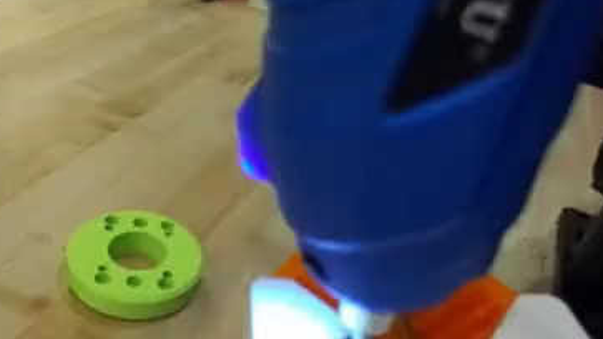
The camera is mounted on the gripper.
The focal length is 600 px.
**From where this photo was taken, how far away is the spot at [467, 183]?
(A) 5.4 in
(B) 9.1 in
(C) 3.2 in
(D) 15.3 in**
(C) 3.2 in

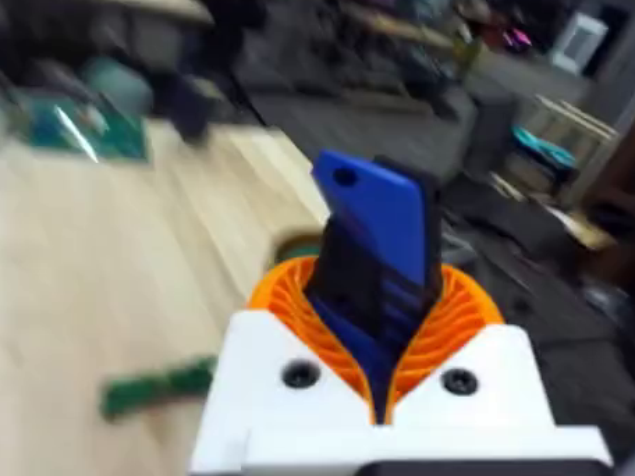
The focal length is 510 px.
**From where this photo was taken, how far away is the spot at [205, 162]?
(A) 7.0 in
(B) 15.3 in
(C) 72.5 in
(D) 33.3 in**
(D) 33.3 in

